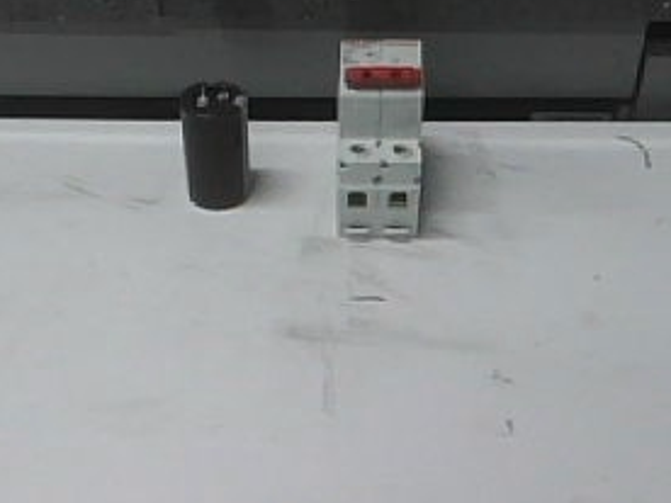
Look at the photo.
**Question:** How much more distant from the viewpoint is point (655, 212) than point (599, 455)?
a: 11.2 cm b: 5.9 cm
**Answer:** a

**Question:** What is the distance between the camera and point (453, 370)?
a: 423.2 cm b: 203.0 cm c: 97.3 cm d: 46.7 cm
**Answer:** d

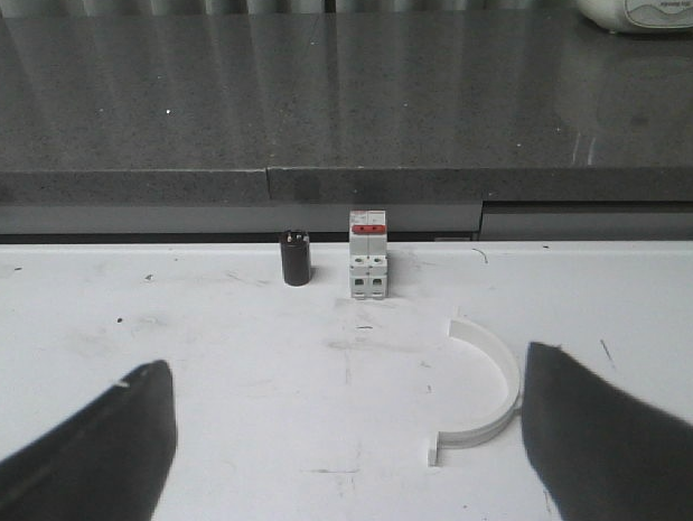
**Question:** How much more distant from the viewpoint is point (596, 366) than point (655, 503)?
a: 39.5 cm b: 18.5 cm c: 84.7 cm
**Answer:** a

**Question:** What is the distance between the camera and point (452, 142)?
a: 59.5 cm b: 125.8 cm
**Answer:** a

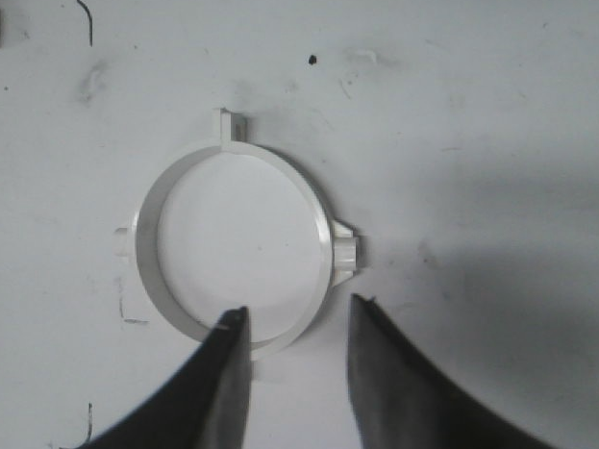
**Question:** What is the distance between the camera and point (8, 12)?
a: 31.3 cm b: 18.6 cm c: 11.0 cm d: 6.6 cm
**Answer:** a

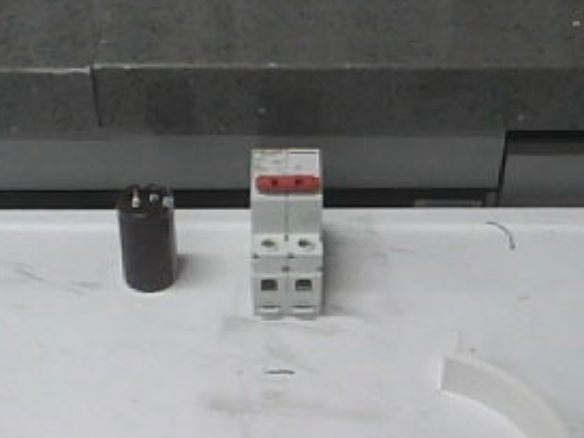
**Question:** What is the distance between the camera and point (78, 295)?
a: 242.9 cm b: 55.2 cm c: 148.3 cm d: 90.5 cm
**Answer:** b

